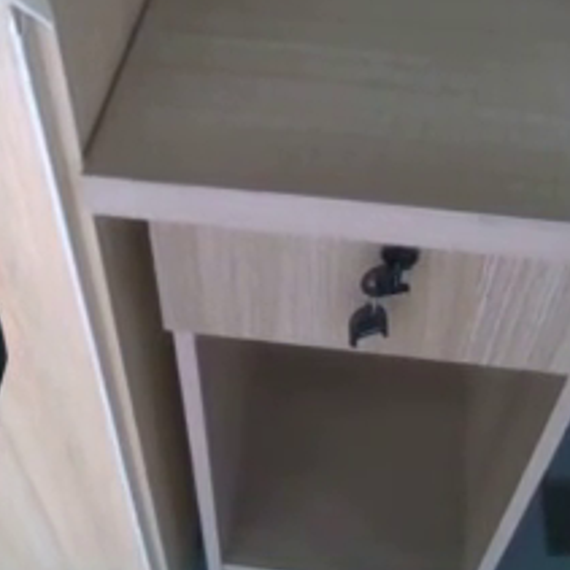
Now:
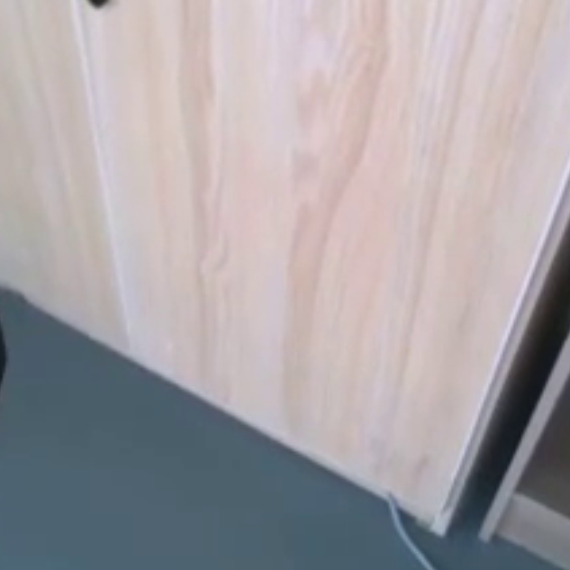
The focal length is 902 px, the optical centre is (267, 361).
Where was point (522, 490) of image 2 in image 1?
[229, 560]
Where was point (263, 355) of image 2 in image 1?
out of view
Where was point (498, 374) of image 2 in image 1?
[132, 488]
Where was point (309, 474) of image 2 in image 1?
out of view
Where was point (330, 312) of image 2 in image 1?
out of view
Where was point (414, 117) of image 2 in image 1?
out of view
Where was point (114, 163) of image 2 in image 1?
out of view
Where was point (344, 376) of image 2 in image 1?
out of view
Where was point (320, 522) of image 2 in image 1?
out of view
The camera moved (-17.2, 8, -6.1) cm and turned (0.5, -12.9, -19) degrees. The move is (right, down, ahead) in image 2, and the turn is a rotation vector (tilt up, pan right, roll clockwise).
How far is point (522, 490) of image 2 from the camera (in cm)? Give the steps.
In image 1: (229, 560)
Lens distortion: small
With the camera's turn undone = (229, 560) rotated by (-0.5, 12.9, 19) degrees = (365, 580)
Shift in x = 365 - 522 = -157 px
Pixels from centre = 365 - 267 = 98 px
Depth = (focal length * move right - pixels from centre * move ahead) / shift = (902 * (-17.2) - 98 * (-6.1)) / (-157) = (-15514.4 - (-597.8)) / (-157) = -14916.6 / (-157) = 95.0 cm
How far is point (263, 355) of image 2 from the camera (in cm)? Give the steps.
In image 1: out of view, so can't triangulate
Depth by eye: about 91.0 cm
